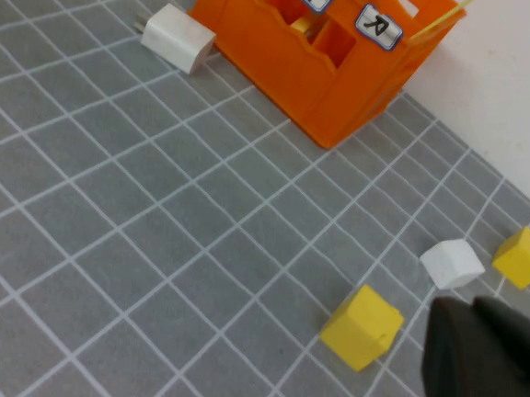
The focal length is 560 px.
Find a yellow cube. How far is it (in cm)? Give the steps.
Position in the image: (362, 328)
Edge pixels: (339, 355), (387, 302)
Size in pixels = √((387 − 339)² + (355 − 302)²) = 72 px
Real size ≈ 4.7 cm
Distance = focal length × real size ÷ size in pixels = 560 × 4.7 ÷ 72 = 36.6 cm
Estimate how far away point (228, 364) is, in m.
0.336
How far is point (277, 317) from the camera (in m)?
0.372
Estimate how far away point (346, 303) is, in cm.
37.3
